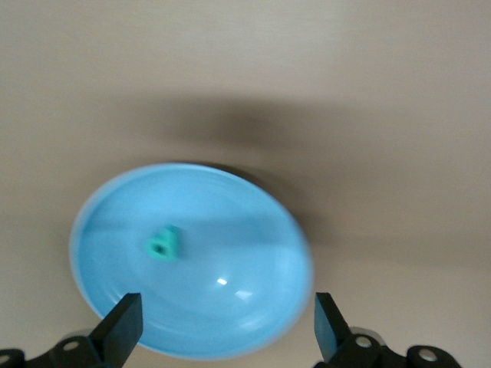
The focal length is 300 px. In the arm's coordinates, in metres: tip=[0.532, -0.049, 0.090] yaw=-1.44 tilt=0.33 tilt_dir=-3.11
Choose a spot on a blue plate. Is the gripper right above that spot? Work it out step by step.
Blue plate: at (230, 207)
Going straight down, the gripper lands at: (238, 217)
Error right in the picture ≈ -0.006 m
Error up in the picture ≈ 0.010 m
Picture right, in the arm's axes = (cos(yaw), sin(yaw)) = (cos(-1.44), sin(-1.44)) = (0.130, -0.991)
Picture up, in the arm's axes = (-sin(yaw), cos(yaw)) = (0.991, 0.130)
Move = error right × picture right + error up × picture up = -0.006 × (0.130, -0.991) + 0.010 × (0.991, 0.130) = (0.009, 0.007) m
New position = tip + move = (0.532, -0.049) + (0.009, 0.007) = (0.541, -0.042) m
Length of the move = √(0.009² + 0.007²) = 0.011 m
Lined up (within 0.02 m)? 0.011 < 0.02, so yes
